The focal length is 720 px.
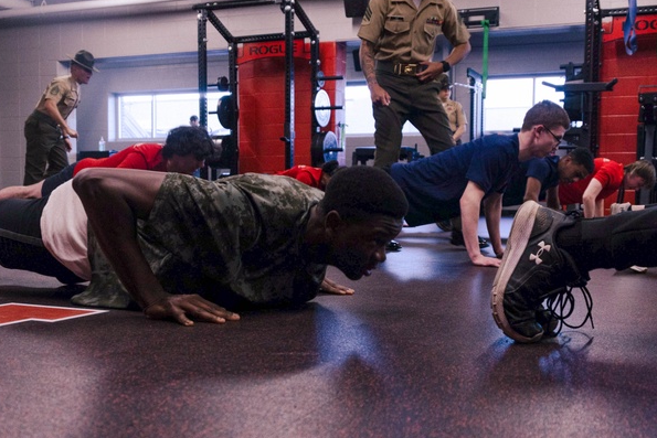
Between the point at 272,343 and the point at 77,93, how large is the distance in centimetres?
531

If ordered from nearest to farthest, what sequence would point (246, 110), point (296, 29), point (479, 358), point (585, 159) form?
point (479, 358) → point (585, 159) → point (246, 110) → point (296, 29)

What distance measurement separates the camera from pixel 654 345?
164 cm

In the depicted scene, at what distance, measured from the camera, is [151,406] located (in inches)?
45.6

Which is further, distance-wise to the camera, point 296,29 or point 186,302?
point 296,29

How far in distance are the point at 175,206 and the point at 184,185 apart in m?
0.06

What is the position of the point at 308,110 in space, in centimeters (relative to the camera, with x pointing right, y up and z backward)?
(-21, 119, -800)

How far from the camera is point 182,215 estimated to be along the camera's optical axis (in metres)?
1.92

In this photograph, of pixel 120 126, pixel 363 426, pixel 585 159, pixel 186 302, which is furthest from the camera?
pixel 120 126

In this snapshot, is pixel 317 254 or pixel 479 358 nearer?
pixel 479 358

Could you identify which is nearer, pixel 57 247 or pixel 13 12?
pixel 57 247

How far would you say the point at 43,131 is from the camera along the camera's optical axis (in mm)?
6300

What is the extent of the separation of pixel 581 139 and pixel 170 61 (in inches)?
330

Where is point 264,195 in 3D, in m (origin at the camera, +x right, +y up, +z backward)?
(-0.18, 0.06, -2.02)

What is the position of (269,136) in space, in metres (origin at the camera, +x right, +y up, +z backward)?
(-0.63, 0.90, -7.91)

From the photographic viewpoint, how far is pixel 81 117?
44.0ft

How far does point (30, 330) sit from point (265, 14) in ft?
30.3

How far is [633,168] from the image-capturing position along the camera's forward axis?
4383 millimetres

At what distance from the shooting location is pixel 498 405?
1.15 m

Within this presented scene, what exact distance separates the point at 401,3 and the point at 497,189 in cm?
120

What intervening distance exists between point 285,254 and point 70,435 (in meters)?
1.13

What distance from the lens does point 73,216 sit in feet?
6.93

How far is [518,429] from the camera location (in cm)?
103
